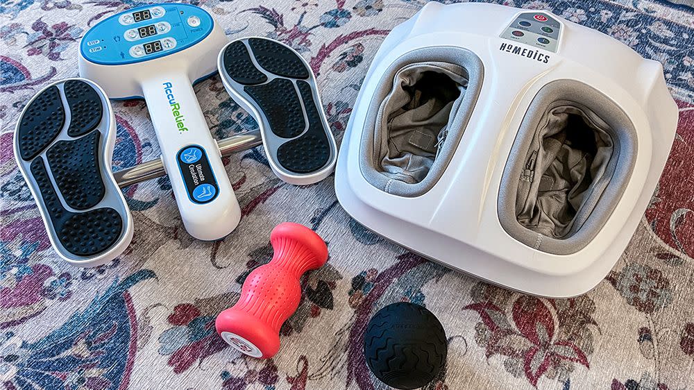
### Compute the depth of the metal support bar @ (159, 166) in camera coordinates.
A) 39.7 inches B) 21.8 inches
A

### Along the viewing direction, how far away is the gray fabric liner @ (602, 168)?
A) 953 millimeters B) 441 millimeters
A

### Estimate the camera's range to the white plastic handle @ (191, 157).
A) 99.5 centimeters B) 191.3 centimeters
A

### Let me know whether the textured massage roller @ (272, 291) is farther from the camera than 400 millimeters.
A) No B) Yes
B

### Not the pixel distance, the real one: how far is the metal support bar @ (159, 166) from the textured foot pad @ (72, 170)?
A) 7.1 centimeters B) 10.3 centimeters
B

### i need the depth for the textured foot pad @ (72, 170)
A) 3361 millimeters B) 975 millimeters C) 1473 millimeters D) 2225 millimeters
B

